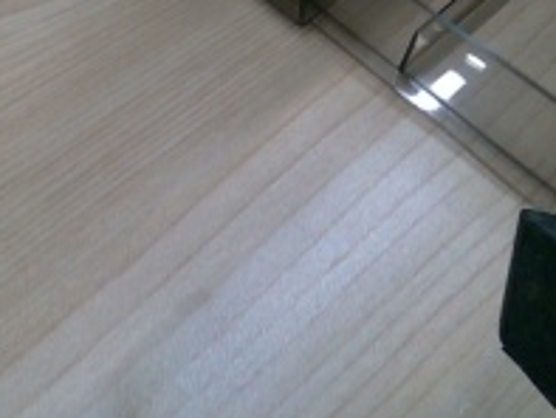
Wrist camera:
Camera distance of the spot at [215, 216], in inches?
6.6
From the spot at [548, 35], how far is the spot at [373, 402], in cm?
12.2
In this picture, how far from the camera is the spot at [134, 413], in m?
0.146
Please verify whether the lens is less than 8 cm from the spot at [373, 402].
no
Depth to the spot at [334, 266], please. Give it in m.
0.164
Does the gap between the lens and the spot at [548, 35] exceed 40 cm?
no
